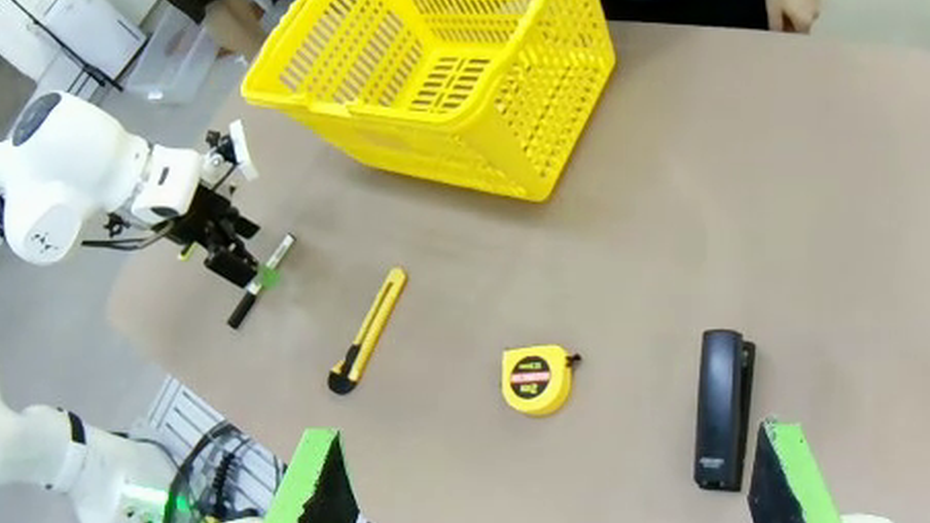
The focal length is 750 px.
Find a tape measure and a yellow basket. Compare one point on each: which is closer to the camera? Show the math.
Tape measure: at (535, 371), depth ~ 62.7 cm
Yellow basket: at (445, 52), depth ~ 93.0 cm
Comparison: 62.7 < 93.0
Answer: tape measure
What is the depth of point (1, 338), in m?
2.842
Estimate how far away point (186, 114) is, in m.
2.923
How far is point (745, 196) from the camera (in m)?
0.648
